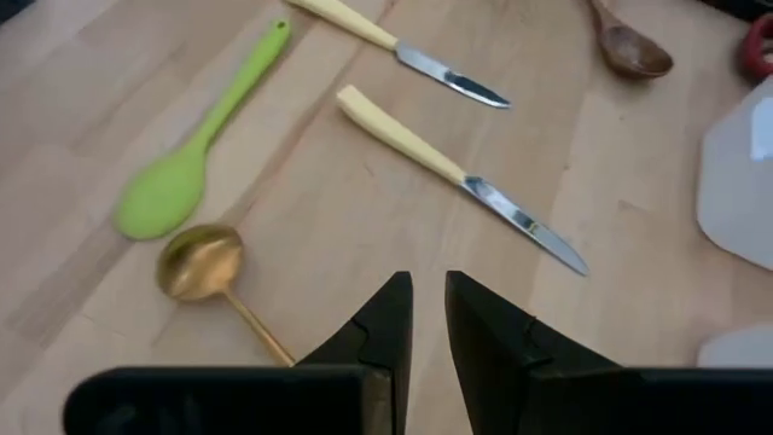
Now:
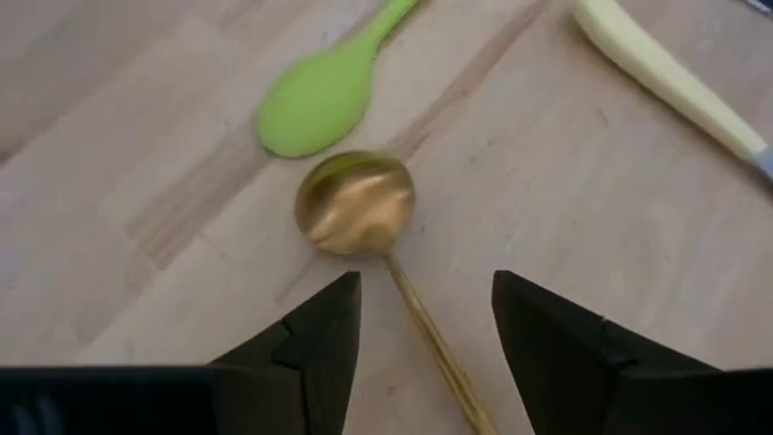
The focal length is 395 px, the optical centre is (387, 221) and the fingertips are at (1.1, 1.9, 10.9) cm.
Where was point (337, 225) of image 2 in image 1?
[191, 281]
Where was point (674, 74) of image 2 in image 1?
[407, 138]
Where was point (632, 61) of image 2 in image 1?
[380, 133]
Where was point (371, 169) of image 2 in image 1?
[212, 237]
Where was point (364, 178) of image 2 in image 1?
[207, 244]
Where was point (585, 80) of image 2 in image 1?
[356, 149]
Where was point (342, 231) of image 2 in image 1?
[196, 284]
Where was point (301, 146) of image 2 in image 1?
[155, 230]
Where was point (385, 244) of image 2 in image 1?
[228, 287]
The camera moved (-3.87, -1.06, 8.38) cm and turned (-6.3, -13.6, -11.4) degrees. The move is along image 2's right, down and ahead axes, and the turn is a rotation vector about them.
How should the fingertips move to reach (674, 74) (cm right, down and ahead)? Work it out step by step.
In image 1: (407, 138)
Lens distortion: small
Corrected for the turn = (407, 138) rotated by (6.3, 13.6, 11.4) degrees = (528, 102)
Disparity in x = 528 − 674 = -146 px
Pixels from centre = 528 − 387 = 141 px
Depth = (focal length × move right − pixels from centre × move ahead) / disparity = (395 × (-3.87) − 141 × 8.38) / (-146) = (-1528.65 − 1181.58) / (-146) = -2710.23 / (-146) = 18.6 cm
Right of the camera ≈ 13.7 cm
Down from the camera ≈ -7.0 cm
From the fingertips = (right, down, depth) − fingertips = (13.7, -7.0, 18.6) − (1.1, 1.9, 10.9) = (12.6, -8.9, 7.7) cm
Between the fingers? no
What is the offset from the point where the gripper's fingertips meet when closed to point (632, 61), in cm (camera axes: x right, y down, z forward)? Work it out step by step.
In image 1: (380, 133)
Lens distortion: small
Corrected for the turn = (380, 133) rotated by (6.3, 13.6, 11.4) degrees = (499, 93)
Disparity in x = 499 − 632 = -133 px
Pixels from centre = 499 − 387 = 112 px
Depth = (focal length × move right − pixels from centre × move ahead) / disparity = (395 × (-3.87) − 112 × 8.38) / (-133) = (-1528.65 − 938.56) / (-133) = -2467.21 / (-133) = 18.6 cm
Right of the camera ≈ 11.7 cm
Down from the camera ≈ -7.6 cm
From the fingertips = (right, down, depth) − fingertips = (11.7, -7.6, 18.6) − (1.1, 1.9, 10.9) = (10.6, -9.5, 7.7) cm
Between the fingers? no
